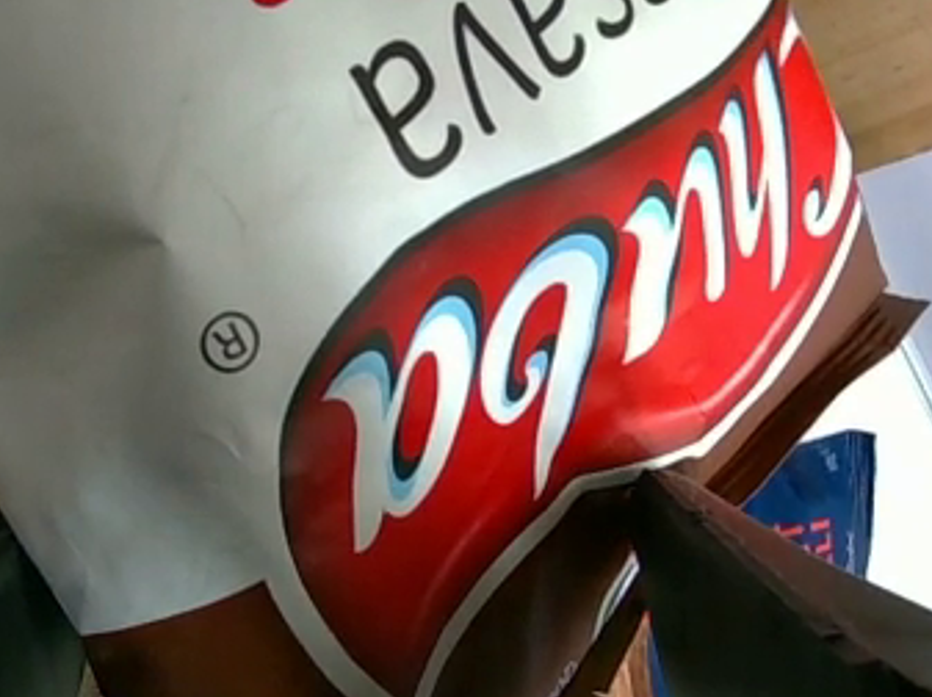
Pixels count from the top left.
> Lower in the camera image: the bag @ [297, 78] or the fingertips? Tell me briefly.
In the camera image, the fingertips appear lower than the bag @ [297, 78].
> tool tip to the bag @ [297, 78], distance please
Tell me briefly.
Roughly 6.6 cm.
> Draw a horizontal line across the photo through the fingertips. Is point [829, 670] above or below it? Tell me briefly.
Point [829, 670] appears below the fingertips in the photo.
